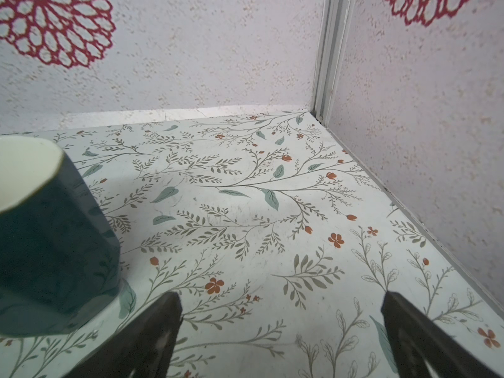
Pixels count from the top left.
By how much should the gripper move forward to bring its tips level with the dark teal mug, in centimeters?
About 2.4cm
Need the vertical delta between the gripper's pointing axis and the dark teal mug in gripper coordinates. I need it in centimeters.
Up: 1.1cm
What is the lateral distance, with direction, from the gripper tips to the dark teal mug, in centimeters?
Left: 12.1cm
